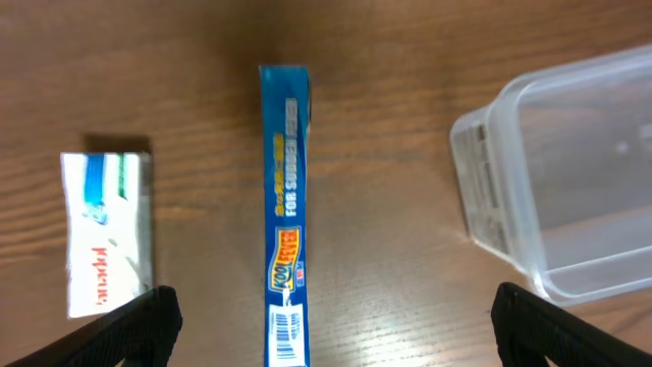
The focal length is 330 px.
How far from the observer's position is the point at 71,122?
25.6 centimetres

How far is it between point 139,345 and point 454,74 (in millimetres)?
278

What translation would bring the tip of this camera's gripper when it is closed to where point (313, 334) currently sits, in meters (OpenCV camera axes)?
(-0.012, 0.092, 0.179)

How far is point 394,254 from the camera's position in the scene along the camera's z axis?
0.905 ft

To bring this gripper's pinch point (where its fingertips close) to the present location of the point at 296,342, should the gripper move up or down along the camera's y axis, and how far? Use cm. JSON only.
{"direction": "down", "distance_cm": 4.8}

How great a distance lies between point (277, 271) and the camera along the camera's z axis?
0.545 feet

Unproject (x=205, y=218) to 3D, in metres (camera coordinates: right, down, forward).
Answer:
(-0.099, 0.028, 0.265)

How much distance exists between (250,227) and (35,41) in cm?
21.9

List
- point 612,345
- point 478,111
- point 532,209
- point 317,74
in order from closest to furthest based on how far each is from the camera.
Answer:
point 612,345 → point 532,209 → point 478,111 → point 317,74

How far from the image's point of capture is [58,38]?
0.25 metres

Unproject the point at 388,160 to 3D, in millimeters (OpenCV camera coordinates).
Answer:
(49, -19, 273)

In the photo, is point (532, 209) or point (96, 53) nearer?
point (532, 209)

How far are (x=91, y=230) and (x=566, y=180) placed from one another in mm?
377

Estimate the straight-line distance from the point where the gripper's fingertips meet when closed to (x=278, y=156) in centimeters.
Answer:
8.6

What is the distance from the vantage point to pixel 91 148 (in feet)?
0.85

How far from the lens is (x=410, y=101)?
10.72 inches

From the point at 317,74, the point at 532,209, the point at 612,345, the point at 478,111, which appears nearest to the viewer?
the point at 612,345

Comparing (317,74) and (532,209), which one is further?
(317,74)

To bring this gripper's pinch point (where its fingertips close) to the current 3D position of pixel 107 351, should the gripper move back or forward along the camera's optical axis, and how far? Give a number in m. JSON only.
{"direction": "back", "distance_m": 0.025}

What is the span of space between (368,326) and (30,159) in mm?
301

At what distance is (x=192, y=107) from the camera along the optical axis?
262 mm

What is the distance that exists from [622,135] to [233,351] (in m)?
0.38

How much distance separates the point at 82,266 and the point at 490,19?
367 millimetres

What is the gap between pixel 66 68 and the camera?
0.836 ft

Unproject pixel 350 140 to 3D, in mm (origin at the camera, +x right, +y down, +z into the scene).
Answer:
(18, -36, 270)

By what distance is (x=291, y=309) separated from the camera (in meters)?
0.17

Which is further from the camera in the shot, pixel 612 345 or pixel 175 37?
pixel 175 37
